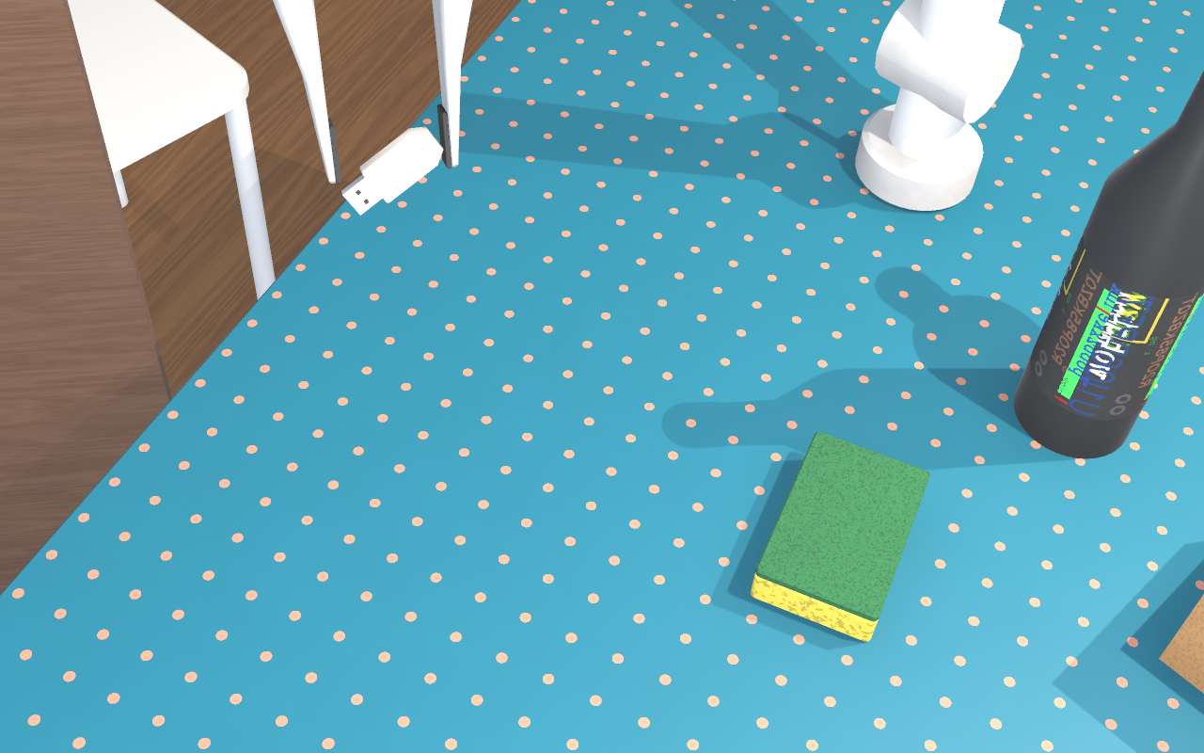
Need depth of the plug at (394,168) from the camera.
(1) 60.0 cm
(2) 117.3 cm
1
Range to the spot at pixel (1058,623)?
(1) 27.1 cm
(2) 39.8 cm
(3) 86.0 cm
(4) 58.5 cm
3
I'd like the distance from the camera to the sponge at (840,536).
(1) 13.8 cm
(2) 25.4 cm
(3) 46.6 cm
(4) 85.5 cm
4
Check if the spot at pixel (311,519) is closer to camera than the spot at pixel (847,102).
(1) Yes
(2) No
1
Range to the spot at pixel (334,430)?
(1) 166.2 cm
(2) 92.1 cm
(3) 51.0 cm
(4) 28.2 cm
2
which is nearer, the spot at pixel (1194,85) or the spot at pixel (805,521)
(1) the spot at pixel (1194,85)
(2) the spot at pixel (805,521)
2
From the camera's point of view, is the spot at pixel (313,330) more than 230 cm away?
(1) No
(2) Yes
1
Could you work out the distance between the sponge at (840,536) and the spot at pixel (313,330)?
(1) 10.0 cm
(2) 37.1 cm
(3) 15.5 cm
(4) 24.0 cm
2
